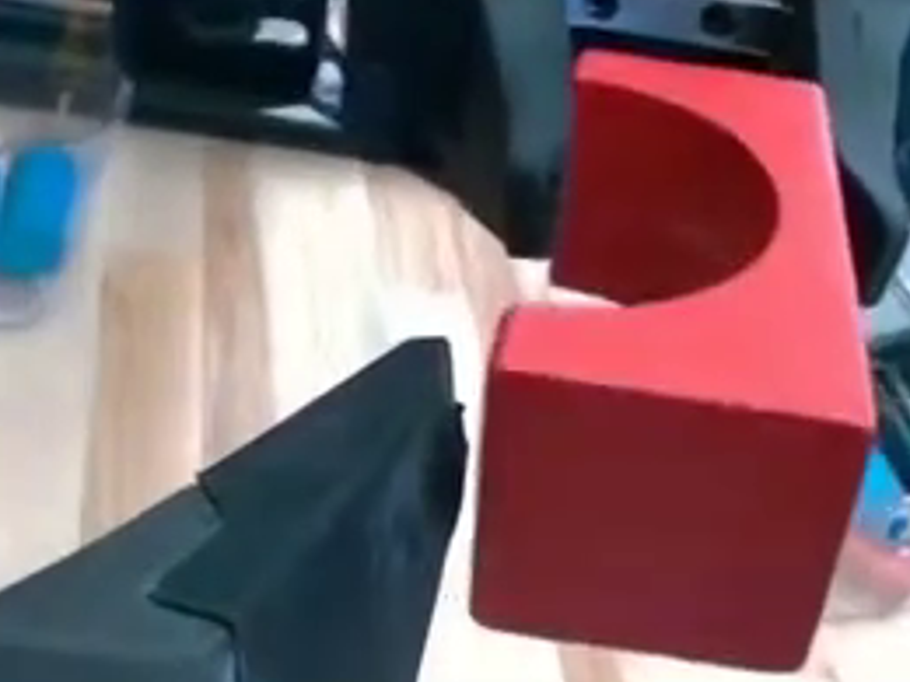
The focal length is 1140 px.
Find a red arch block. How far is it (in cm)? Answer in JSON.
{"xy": [673, 400], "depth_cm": 8.5}
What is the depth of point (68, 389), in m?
0.450
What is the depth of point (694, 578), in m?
0.093
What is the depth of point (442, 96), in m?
0.175
